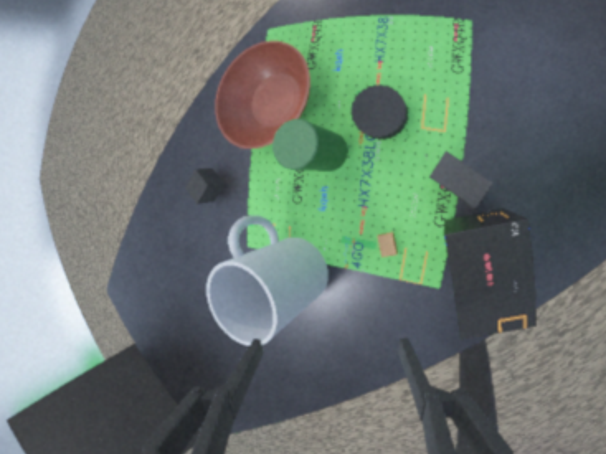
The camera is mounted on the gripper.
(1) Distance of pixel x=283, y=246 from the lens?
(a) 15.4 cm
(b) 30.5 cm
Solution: b
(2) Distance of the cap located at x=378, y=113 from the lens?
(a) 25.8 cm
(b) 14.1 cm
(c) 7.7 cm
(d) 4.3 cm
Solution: a
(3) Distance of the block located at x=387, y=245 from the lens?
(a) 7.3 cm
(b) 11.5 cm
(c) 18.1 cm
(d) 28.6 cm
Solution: d
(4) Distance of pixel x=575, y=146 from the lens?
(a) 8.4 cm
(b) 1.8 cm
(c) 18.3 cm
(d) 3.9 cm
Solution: c
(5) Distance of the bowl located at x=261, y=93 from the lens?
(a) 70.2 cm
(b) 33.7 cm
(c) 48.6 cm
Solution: b
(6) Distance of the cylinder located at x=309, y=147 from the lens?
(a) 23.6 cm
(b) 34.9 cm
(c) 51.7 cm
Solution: a
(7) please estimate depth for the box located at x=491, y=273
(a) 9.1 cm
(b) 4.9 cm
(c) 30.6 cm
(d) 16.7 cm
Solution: d
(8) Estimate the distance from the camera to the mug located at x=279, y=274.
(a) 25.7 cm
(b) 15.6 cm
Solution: a
